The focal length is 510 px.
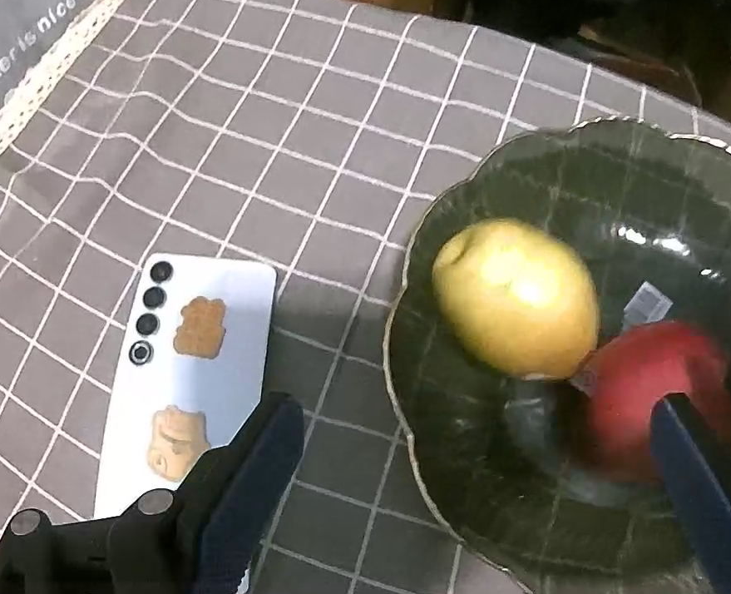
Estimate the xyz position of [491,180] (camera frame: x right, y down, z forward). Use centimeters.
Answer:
(5.9, -5.5, 23.1)

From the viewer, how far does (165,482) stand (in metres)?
0.20

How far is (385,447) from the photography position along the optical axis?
221mm

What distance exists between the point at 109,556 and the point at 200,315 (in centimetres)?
18.0

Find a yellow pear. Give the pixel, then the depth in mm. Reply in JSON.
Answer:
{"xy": [515, 309], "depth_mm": 192}

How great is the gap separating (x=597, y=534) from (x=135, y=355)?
0.23 metres

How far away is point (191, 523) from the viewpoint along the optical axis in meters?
0.07

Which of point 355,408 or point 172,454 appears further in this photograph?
point 355,408

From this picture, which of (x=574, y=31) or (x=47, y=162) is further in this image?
(x=574, y=31)

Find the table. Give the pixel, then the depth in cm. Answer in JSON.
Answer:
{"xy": [328, 130], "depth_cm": 28.8}

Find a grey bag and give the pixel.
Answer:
(12, 30)

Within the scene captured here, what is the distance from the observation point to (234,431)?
21.5 centimetres

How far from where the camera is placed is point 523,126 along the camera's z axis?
0.28 meters

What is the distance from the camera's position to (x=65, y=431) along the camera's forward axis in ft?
0.72

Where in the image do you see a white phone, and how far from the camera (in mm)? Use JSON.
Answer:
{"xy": [191, 363], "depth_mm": 228}

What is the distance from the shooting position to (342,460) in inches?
8.62

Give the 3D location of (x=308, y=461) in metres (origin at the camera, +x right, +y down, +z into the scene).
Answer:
(-0.027, 0.073, 0.220)

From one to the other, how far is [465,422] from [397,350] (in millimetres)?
46

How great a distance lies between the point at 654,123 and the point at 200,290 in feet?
0.93

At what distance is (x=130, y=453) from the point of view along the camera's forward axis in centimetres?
20.7

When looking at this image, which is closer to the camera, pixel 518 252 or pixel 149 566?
pixel 149 566
